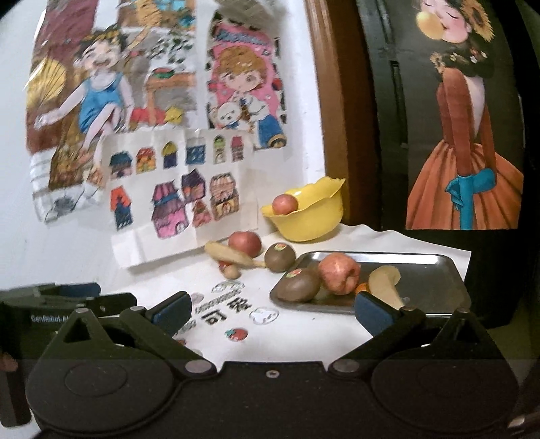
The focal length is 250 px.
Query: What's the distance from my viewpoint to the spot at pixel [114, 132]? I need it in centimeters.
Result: About 38.4 centimeters from the camera.
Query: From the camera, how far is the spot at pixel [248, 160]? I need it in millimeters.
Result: 621 millimeters.
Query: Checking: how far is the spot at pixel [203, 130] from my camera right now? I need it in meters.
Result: Somewhere near 0.514 meters.
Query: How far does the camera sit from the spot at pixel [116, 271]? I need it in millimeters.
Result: I'd estimate 432 millimeters.
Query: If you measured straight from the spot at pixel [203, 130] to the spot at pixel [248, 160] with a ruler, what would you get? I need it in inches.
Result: I get 5.9 inches.
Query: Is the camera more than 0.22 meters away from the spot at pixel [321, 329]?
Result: Yes.
